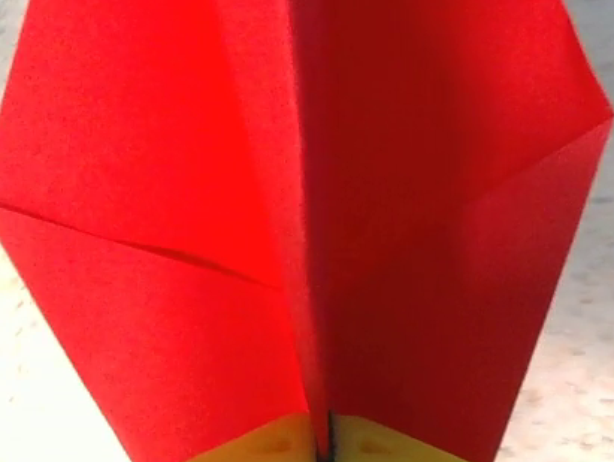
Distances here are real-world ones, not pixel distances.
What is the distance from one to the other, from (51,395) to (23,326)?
0.072 feet

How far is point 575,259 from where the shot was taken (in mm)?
147

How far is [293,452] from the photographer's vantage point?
3.02 inches

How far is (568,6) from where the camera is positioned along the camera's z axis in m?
0.145

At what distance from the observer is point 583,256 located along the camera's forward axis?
5.76 inches

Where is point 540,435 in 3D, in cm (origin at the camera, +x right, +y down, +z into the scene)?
(6.0, 5.3, 14.9)

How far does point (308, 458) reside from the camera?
0.075 metres

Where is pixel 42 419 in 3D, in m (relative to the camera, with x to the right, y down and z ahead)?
(-0.079, 0.056, 0.174)

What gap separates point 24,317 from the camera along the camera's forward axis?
0.175 meters

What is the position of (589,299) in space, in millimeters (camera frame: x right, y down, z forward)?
(72, 17, 146)

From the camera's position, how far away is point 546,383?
0.149m

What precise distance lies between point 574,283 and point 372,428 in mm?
88

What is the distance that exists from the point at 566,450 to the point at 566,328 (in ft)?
0.104

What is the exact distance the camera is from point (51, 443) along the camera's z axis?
0.174 metres

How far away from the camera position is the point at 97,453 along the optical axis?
0.563 ft
